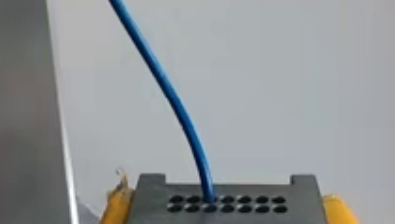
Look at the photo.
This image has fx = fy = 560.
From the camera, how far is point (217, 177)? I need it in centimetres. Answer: 38.0 centimetres
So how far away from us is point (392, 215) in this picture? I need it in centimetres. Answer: 41.9 centimetres
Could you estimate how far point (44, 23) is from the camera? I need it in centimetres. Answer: 34.8 centimetres
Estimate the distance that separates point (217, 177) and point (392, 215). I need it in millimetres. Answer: 143 millimetres
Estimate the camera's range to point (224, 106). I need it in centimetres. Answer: 38.5 centimetres
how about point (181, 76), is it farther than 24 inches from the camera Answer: no
